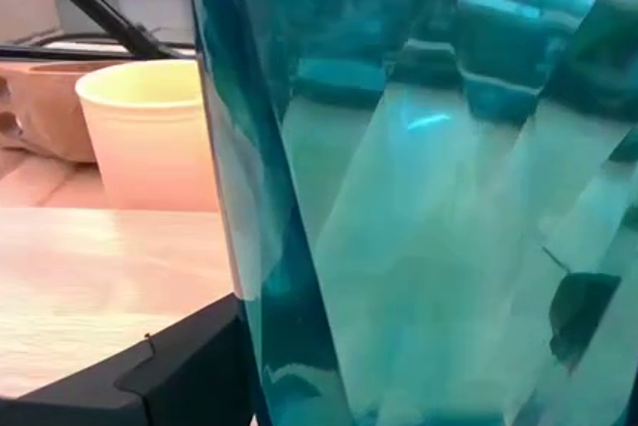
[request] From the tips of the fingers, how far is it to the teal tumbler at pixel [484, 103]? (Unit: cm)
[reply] 6.2
